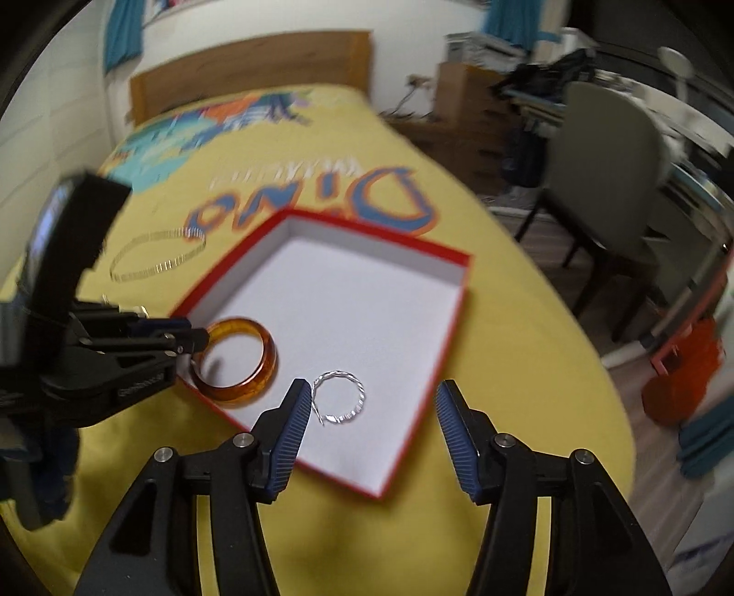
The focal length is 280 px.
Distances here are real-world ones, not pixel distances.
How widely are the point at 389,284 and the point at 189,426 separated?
0.693ft

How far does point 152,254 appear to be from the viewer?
28.2 cm

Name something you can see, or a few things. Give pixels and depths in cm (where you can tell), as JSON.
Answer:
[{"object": "twisted silver hoop", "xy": [339, 398]}, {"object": "box", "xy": [390, 366], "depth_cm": 21.0}]

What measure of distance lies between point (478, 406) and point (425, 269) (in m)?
0.136

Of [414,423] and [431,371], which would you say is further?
[431,371]

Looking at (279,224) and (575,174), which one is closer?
(279,224)

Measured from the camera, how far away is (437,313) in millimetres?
244

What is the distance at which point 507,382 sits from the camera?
0.662 feet

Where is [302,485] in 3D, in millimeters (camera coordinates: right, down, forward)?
(-44, 105, 146)

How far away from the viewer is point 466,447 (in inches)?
2.90

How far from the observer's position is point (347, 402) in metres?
0.191

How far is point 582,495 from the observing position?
0.149 ft

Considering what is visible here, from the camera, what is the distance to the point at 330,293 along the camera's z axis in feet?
0.840

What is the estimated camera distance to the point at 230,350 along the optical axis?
0.693 ft

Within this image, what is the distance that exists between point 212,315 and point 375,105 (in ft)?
5.972

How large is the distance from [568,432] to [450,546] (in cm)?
12.8

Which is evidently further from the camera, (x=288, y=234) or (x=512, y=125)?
(x=512, y=125)

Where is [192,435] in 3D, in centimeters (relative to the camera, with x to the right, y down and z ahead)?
(-13.0, 8.8, 15.9)
